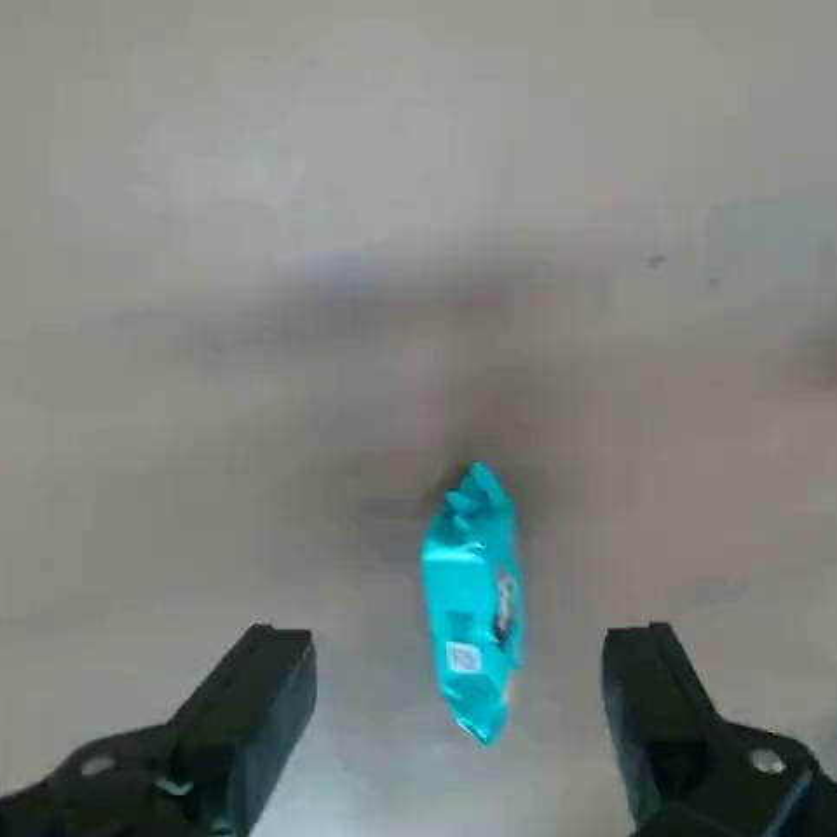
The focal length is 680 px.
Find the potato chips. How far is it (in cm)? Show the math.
Position in the image: (475, 602)
Endpoints: (462, 474), (486, 743)
Size in pixels = √((486 − 462)² + (743 − 474)²) = 270 px
Physical size ≈ 13.0 cm
Depth = focal length × physical size ÷ size in pixels = 680 × 13.0 ÷ 270 = 32.7 cm
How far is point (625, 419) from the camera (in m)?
0.350
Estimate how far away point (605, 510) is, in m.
0.361
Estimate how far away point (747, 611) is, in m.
0.396
